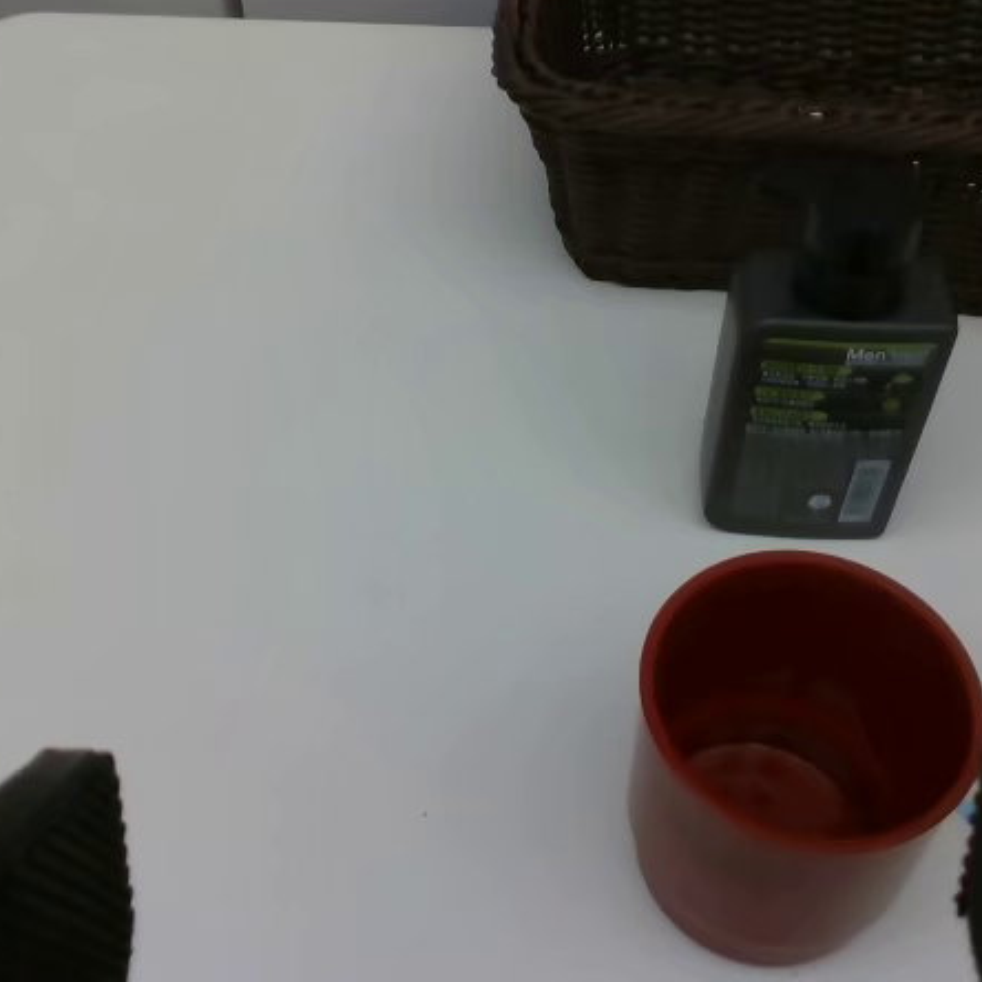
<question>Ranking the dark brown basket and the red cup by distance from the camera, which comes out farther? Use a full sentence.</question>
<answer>From the camera's viewpoint, the farther of the dark brown basket and the red cup is the dark brown basket.</answer>
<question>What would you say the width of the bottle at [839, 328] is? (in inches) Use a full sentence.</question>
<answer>Measured across, the bottle at [839, 328] comes to 2.6 inches.</answer>
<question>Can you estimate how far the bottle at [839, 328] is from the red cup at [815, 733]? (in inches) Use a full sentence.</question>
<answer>The distance of the red cup at [815, 733] from the bottle at [839, 328] is about 4.8 inches.</answer>
